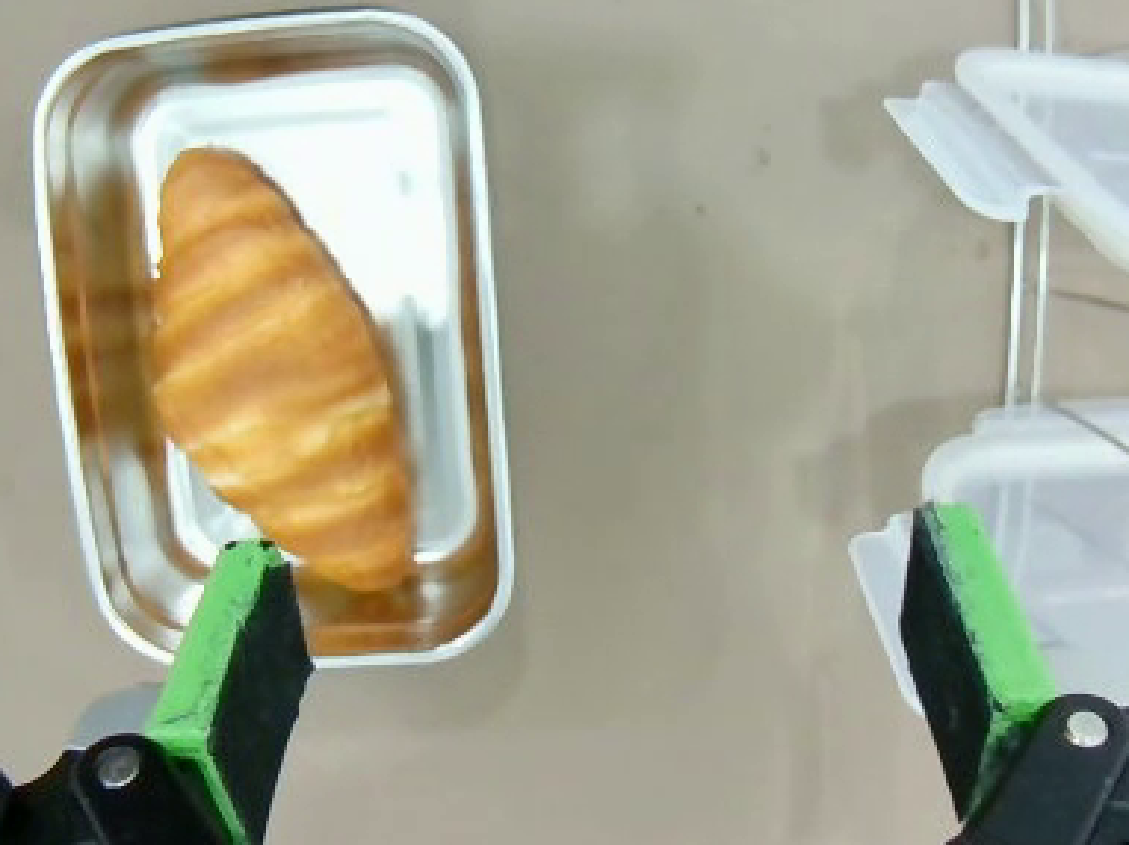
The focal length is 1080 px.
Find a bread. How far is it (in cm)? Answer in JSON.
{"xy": [276, 397], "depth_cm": 29.6}
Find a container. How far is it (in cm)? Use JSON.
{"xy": [350, 101], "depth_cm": 32.7}
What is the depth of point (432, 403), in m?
0.343
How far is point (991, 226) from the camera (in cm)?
34.5
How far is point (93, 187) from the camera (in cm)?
30.2
